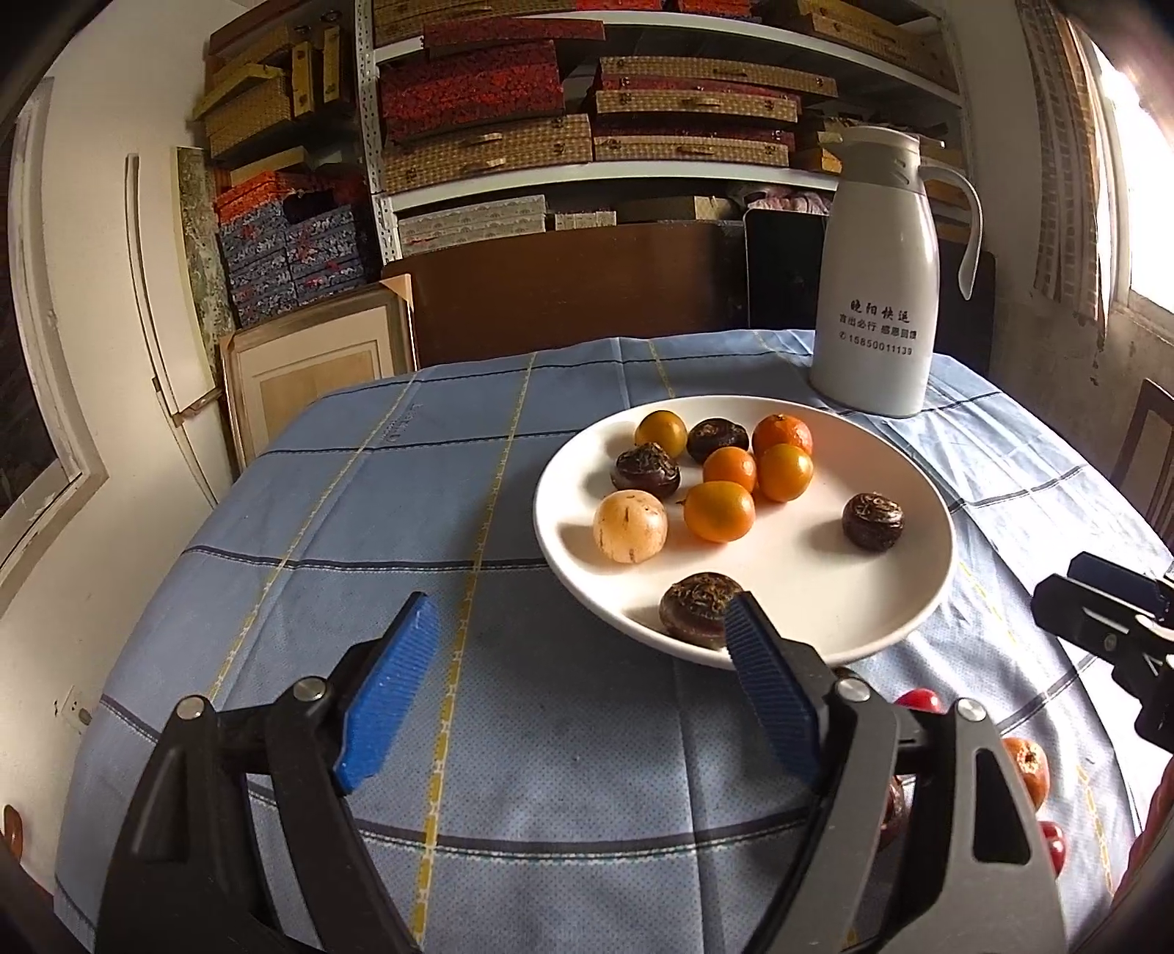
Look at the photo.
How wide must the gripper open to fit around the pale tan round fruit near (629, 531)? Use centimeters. About 4.0 centimeters across.
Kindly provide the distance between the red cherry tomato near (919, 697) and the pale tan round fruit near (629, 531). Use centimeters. Somewhere around 16.4 centimeters.
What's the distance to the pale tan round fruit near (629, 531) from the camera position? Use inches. Roughly 9.1 inches.
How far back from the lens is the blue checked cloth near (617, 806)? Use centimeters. That's 14.4 centimeters.
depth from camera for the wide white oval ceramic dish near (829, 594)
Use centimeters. Depth: 21.0 centimeters.
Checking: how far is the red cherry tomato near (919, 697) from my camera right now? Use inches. About 5.2 inches.
